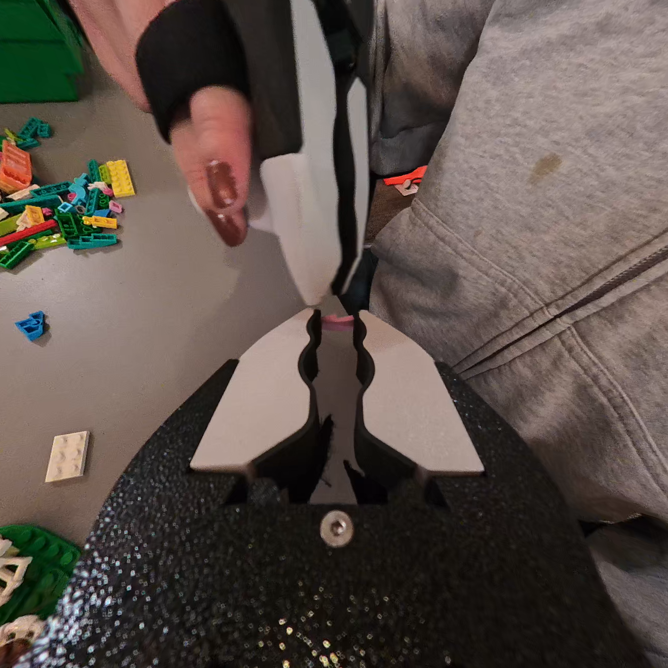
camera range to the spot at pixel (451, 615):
4.0 centimetres
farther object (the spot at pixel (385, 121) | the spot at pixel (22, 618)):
the spot at pixel (385, 121)
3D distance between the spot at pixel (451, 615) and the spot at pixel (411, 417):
3.9 centimetres
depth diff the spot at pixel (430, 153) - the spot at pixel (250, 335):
8.3 centimetres
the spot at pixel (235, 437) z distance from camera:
6.9 centimetres
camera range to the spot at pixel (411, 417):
7.5 centimetres
